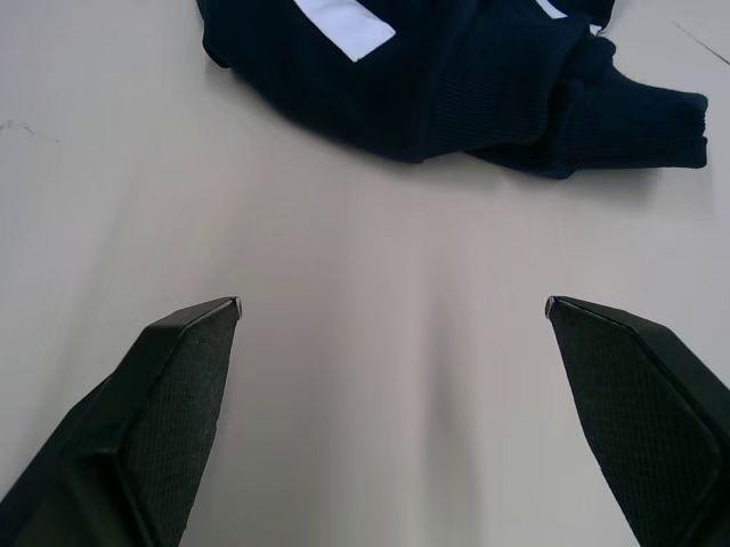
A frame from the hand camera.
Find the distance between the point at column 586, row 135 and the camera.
approximately 19.5 centimetres

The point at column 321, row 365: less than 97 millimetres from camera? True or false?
false

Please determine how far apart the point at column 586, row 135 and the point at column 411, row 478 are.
approximately 15.9 centimetres

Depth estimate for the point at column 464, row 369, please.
approximately 16.4 centimetres

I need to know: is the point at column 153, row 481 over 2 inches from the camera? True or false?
true

